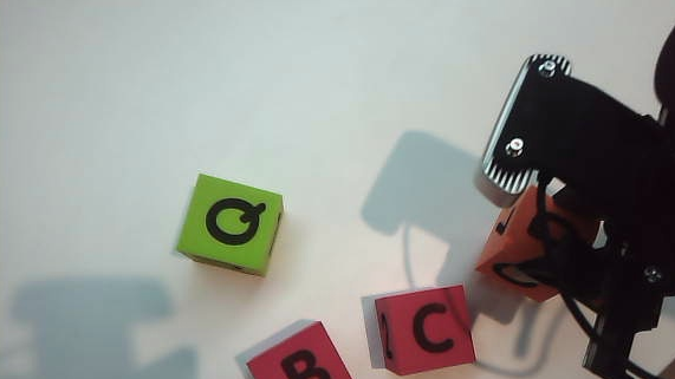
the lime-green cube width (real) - 2.2 inches
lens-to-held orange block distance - 12.7 inches
